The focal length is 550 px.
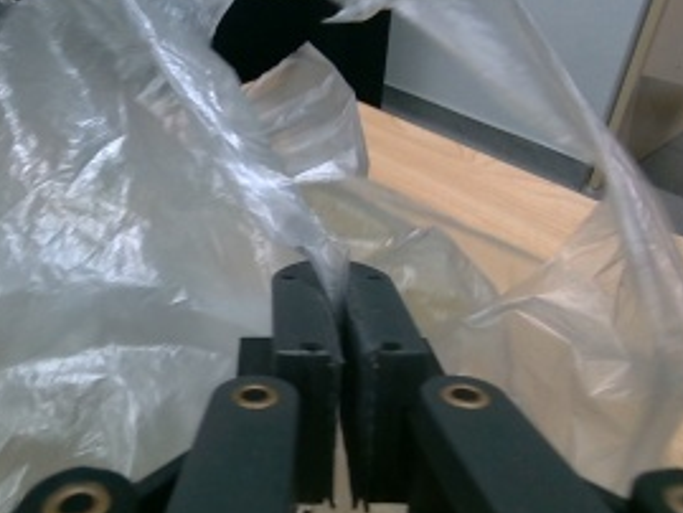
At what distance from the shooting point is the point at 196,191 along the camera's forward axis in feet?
0.433

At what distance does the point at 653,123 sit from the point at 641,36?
353 mm

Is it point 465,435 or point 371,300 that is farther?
point 371,300

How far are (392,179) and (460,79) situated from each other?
136.8 cm

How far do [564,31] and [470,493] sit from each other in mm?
1600

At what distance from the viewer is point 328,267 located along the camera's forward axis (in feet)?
0.348

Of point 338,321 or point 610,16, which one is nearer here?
point 338,321

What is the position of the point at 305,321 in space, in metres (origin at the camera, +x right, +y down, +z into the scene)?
(-0.006, 0.010, 0.085)

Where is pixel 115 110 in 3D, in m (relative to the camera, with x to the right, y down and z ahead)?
(-0.063, -0.041, 0.148)

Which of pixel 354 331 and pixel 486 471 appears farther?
pixel 354 331

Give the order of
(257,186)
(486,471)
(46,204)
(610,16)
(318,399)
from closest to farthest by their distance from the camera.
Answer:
(486,471) → (318,399) → (257,186) → (46,204) → (610,16)

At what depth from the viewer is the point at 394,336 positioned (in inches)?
3.23

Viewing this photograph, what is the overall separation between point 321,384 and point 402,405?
1.2 cm

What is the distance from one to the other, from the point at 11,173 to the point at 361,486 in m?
0.127

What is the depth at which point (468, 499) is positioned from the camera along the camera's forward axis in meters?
0.055

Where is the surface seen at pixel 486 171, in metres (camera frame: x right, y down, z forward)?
(0.125, -0.075, 0.505)

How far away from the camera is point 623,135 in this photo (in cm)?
152.6

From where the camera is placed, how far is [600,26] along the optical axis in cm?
138.6

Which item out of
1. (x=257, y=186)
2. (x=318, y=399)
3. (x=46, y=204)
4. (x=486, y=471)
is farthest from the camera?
(x=46, y=204)

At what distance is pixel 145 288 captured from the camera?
0.131 m

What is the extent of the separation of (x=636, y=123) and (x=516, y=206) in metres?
1.272

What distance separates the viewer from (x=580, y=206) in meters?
0.464

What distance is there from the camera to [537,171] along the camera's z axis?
1.643 m
